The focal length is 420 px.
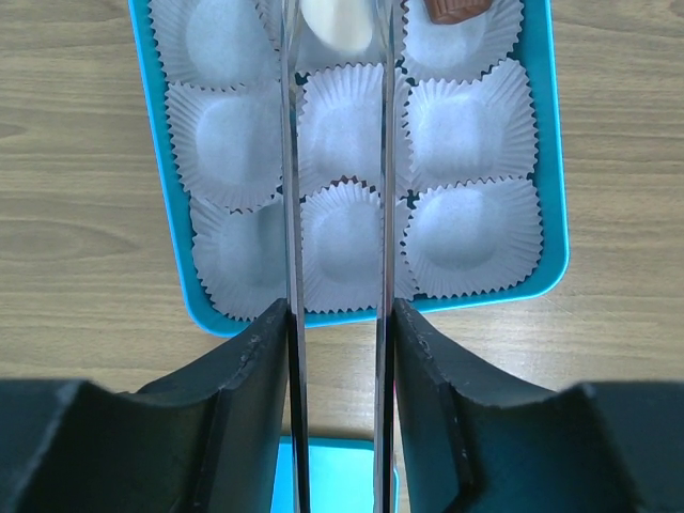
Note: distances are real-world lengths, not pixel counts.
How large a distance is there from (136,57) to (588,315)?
1.021 feet

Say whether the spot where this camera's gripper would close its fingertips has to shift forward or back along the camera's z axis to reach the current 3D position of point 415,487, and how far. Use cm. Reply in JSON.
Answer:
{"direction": "back", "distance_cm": 4.2}

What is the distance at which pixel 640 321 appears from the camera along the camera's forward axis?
9.93 inches

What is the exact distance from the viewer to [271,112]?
0.226 m

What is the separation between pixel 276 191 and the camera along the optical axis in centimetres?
22.0

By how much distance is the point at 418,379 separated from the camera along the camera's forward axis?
0.322ft

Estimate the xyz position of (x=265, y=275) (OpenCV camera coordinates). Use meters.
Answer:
(-0.048, 0.011, 0.253)

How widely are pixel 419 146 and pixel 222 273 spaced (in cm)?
13.1

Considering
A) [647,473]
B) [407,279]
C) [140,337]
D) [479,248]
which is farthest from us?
[140,337]

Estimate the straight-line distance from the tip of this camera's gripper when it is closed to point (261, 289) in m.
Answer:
0.114

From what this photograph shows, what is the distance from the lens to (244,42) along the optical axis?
0.224 metres

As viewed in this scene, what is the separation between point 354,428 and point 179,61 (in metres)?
0.237

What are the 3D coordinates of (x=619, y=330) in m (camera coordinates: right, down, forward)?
(0.169, 0.046, 0.253)

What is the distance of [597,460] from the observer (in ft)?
0.115

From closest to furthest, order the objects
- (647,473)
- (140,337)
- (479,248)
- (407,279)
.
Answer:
1. (647,473)
2. (407,279)
3. (479,248)
4. (140,337)

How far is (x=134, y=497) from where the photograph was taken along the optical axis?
48mm

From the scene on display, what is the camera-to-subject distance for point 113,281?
0.855ft

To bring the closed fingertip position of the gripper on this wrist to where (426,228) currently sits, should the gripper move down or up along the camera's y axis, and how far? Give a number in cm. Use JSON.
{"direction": "up", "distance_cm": 3.4}

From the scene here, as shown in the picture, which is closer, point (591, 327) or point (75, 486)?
point (75, 486)

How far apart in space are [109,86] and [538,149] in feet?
0.799

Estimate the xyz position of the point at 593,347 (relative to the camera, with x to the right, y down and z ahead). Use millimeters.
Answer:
(154, 57, 255)

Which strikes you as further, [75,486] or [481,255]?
[481,255]

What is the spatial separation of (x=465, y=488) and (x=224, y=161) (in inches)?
8.27

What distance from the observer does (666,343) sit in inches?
9.98

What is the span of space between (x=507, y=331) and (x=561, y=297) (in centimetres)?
3.9

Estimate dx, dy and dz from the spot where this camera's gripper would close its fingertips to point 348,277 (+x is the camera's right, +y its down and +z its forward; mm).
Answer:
(5, -5, 99)
